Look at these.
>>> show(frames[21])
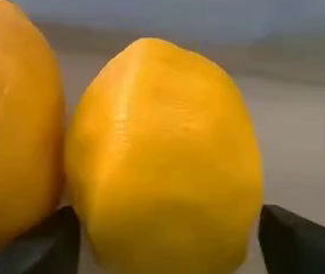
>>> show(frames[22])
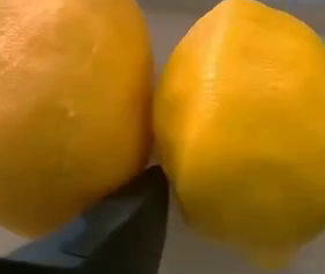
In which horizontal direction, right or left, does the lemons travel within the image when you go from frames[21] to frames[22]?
right
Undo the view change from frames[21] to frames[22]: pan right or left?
right
